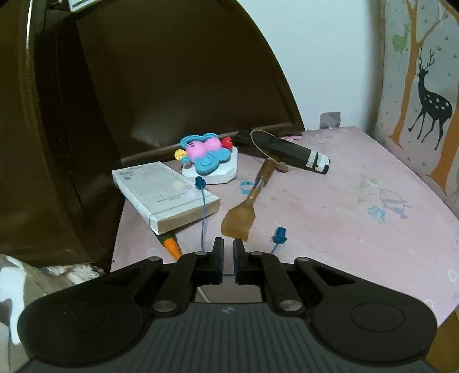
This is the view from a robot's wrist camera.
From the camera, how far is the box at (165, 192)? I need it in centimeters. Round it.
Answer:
25 cm
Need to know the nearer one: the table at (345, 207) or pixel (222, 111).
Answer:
the table at (345, 207)
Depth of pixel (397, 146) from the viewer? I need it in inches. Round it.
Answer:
12 in
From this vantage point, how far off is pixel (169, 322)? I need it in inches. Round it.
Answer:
2 in
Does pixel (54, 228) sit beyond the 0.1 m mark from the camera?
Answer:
yes
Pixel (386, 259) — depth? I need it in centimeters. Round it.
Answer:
17 cm
